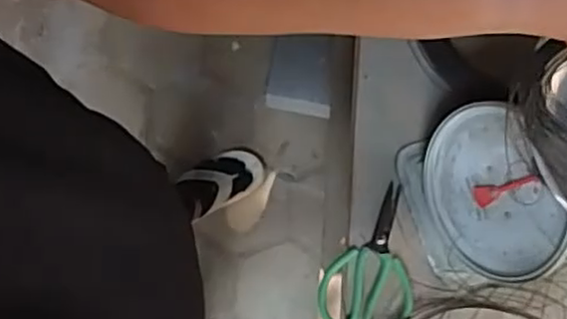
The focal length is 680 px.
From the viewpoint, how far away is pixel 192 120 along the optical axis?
5.168ft

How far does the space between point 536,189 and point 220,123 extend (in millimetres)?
987

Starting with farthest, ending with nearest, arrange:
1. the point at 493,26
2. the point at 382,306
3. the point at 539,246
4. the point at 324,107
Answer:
1. the point at 324,107
2. the point at 382,306
3. the point at 539,246
4. the point at 493,26

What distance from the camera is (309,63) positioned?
1457mm

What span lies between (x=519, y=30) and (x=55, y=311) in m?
0.243

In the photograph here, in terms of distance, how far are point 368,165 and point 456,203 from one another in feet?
0.413

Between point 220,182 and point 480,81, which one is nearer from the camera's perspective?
point 480,81

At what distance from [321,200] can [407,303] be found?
27.96 inches

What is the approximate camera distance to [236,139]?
61.58 inches

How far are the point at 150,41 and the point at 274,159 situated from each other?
1.312 feet

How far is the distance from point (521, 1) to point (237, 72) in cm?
131.9

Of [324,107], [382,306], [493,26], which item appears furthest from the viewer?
[324,107]

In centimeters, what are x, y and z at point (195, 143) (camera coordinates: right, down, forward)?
(-20.1, -3.8, 156.6)

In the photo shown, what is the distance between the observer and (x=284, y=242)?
4.875 feet

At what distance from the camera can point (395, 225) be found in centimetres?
81.0

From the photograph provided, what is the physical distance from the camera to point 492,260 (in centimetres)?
72.9

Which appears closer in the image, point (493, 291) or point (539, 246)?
point (539, 246)

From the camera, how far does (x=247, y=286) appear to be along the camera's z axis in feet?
4.884

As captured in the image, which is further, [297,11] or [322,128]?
[322,128]

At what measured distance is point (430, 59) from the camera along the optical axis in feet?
2.807

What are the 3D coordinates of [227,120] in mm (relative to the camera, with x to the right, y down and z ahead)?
(-128, -90, 1571)

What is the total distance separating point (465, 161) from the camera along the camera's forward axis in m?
0.744

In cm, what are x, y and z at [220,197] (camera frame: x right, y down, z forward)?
(-13.6, 8.3, 148.8)
